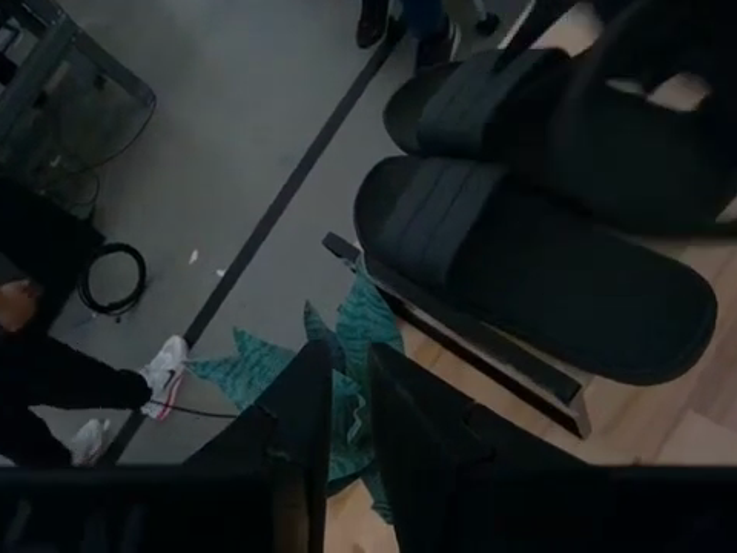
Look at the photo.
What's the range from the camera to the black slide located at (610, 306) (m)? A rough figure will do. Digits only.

0.28

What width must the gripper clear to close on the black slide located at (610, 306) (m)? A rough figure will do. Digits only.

0.09

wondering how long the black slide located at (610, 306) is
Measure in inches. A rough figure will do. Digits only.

9

